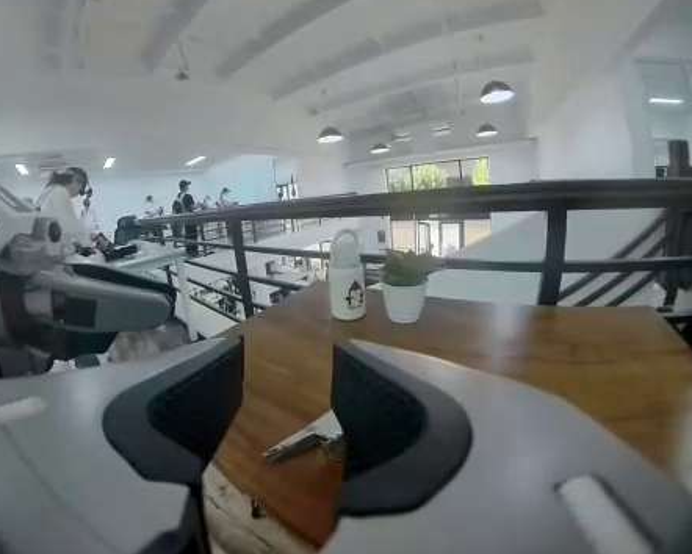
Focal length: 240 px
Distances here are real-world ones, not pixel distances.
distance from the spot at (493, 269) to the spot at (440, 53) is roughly 4587mm
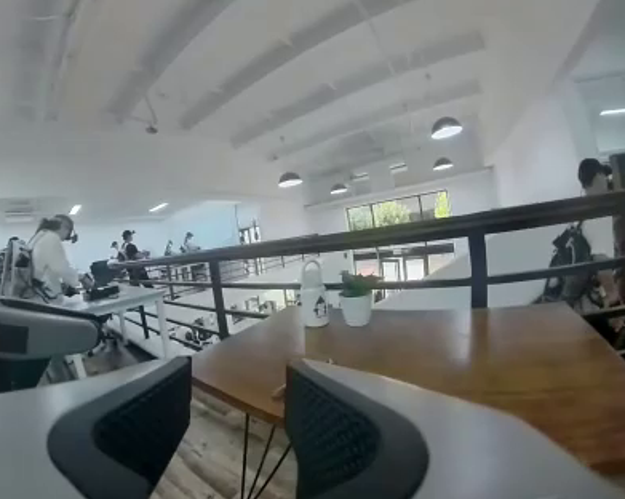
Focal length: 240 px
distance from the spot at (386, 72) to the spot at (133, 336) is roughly 5459mm
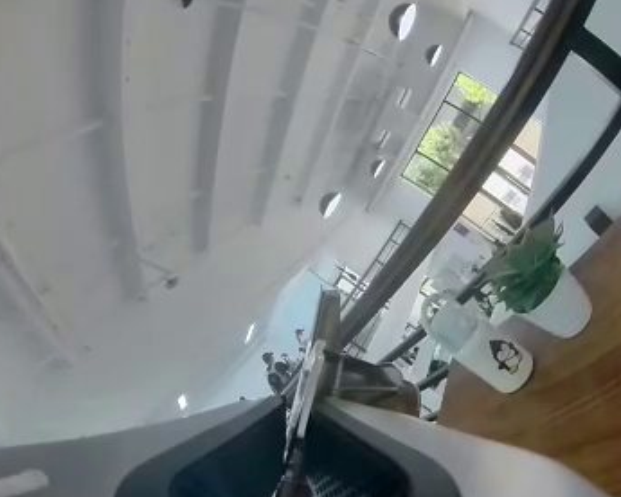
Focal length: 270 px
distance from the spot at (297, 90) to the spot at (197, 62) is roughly 1813mm
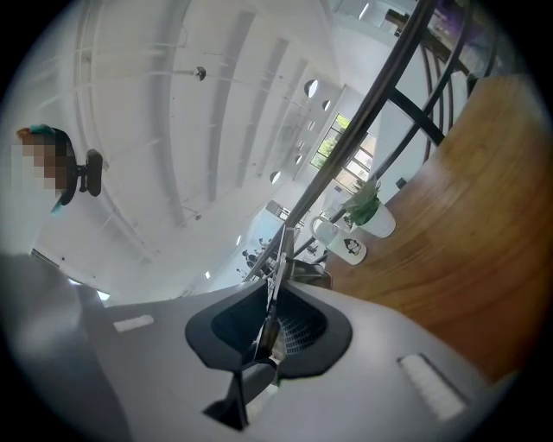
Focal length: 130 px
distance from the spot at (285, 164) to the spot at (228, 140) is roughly 3189mm
